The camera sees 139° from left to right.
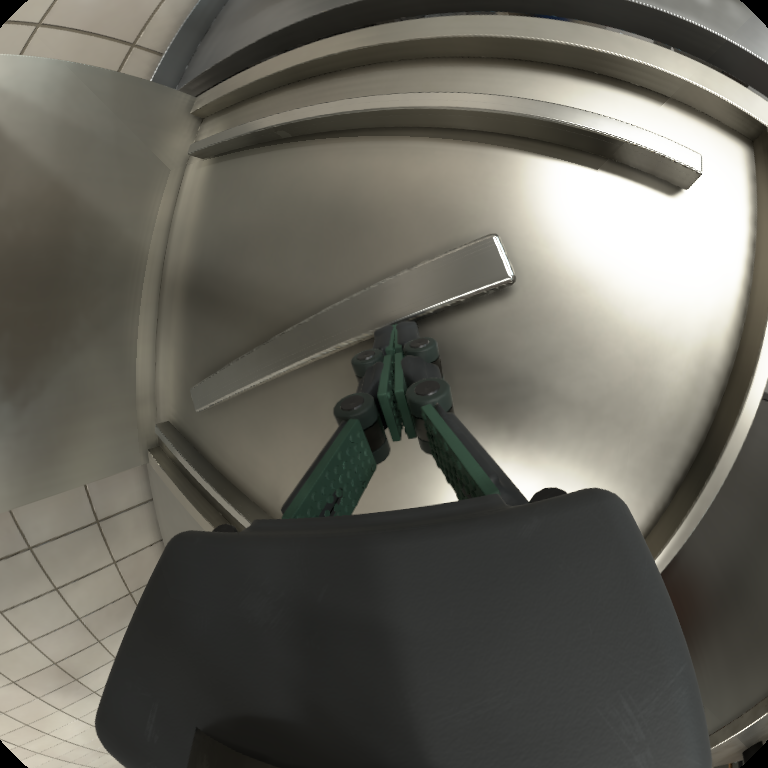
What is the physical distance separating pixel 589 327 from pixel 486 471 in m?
0.126

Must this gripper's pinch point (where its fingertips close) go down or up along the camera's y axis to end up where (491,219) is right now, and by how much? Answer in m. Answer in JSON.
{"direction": "up", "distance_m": 0.081}

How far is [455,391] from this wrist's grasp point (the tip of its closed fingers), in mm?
45

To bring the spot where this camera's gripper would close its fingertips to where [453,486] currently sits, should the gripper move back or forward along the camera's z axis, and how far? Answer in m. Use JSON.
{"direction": "back", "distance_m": 0.076}

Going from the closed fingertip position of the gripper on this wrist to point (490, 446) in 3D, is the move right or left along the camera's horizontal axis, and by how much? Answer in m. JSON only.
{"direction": "right", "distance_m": 0.057}

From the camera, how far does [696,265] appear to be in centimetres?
10.6

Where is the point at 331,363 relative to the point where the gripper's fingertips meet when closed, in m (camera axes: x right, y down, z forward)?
(-0.047, 0.000, 0.061)

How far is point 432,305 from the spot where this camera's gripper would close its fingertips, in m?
0.034

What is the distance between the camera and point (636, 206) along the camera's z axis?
0.385 ft

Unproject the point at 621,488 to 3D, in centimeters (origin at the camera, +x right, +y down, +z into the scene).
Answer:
(14.4, 6.3, 14.7)

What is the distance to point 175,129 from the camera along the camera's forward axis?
257mm

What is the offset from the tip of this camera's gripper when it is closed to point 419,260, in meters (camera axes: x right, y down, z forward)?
(0.014, -0.062, 0.017)

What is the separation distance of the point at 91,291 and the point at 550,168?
0.485 m

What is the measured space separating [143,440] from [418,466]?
1.520 feet

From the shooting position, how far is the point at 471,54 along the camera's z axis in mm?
130

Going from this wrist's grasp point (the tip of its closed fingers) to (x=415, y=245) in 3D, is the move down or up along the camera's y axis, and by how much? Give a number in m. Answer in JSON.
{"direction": "up", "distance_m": 0.072}

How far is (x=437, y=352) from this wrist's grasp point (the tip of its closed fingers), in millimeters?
31

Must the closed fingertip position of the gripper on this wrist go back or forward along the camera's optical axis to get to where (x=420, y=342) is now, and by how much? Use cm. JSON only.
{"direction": "back", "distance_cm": 2.5}

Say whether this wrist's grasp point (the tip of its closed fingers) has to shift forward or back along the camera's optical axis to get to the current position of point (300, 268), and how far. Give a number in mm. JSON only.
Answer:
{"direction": "forward", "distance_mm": 61}

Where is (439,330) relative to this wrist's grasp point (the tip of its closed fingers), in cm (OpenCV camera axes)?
(2.5, -1.7, 1.9)
